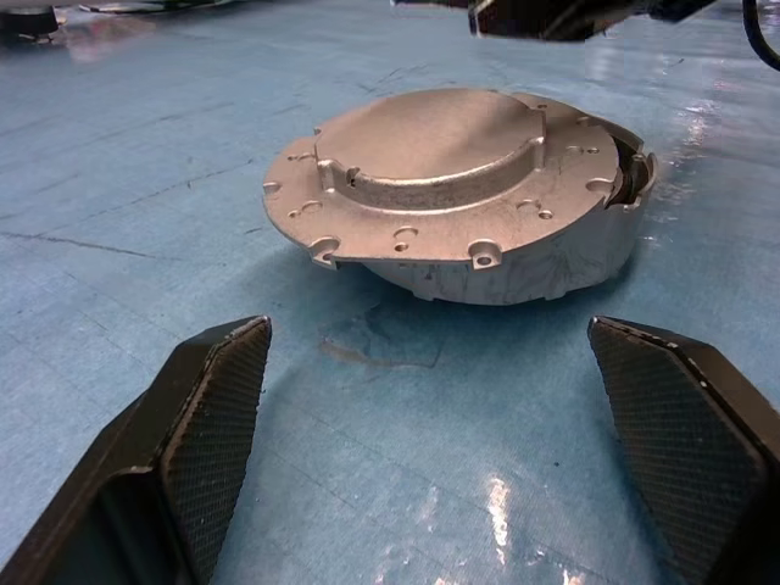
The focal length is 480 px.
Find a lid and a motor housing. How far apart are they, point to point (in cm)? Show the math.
Lid: at (427, 171), depth ≈ 11.3 cm
Motor housing: at (536, 261), depth ≈ 11.1 cm
Gap across the image ≈ 3.3 cm
Depth gap = 11.3 - 11.1 = 0.2 cm
Straight-line distance = √(gap across the image² + depth gap²) = √(3.3² + 0.2²) = 3.3 cm
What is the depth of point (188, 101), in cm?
29.8
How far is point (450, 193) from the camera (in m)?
0.111
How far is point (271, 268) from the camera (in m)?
0.156
